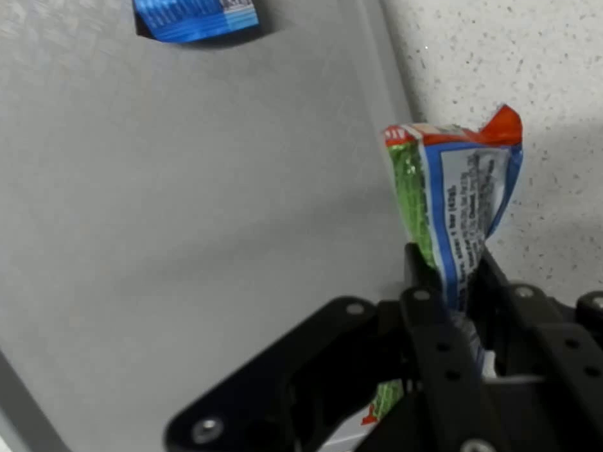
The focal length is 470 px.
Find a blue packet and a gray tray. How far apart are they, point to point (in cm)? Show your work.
Blue packet: pixel (184, 19), depth ≈ 21.3 cm
Gray tray: pixel (169, 201), depth ≈ 26.6 cm
Gap in the image plane ≈ 8.5 cm
Depth gap = 26.6 − 21.3 = 5.3 cm
Distance = √(gap in the image plane² + depth gap²) = √(8.5² + 5.3²) = 10.0 cm
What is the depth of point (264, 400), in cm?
8.9
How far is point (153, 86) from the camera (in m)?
0.244
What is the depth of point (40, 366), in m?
0.301
